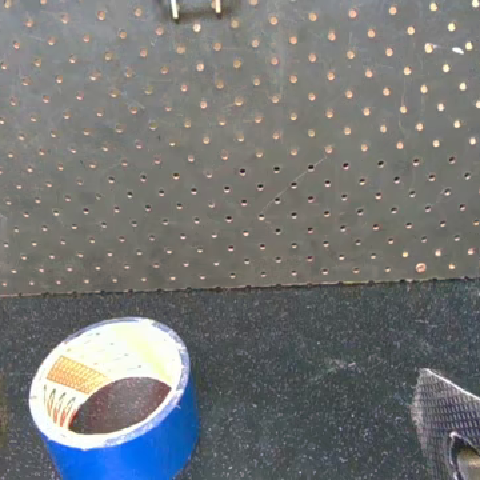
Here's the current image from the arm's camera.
Q1. If the camera rolled a half turn around its lens axis, which side of the image would the pegboard at 320,159 be on, right or left?
A1. left

Q2. For someone facing the lens head-on, which arm, right or left, could reach the tape roll at 112,399 without crossing their body?
A2. right

Q3. Which vertical edge of the picture, left or right, is nearest to the tape roll at 112,399?
A3. left

Q4. Facing the same way as the lens, would the pegboard at 320,159 be off to your left or right?
A4. right

